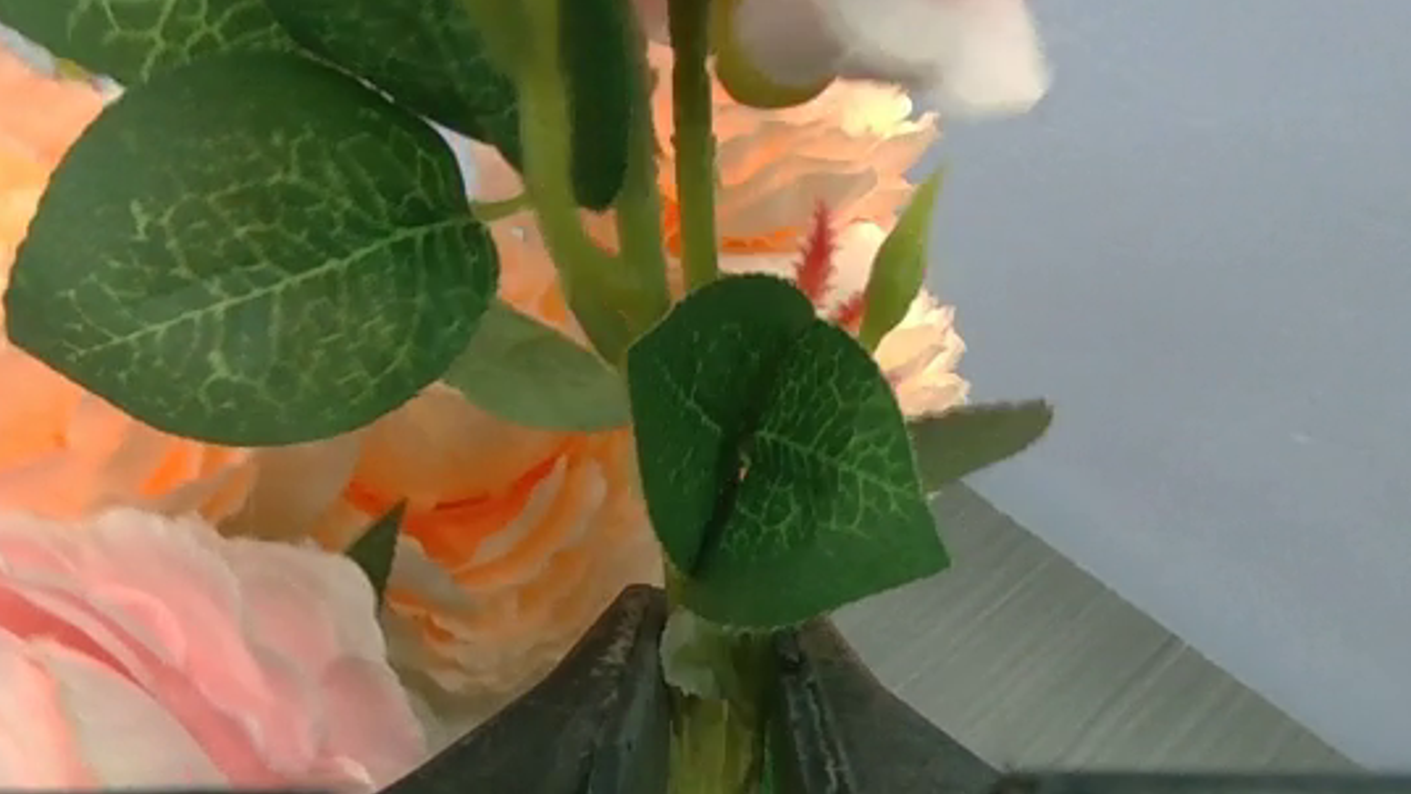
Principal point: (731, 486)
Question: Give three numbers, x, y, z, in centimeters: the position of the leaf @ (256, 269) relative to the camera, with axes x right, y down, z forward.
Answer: (-4.6, -2.1, 10.9)

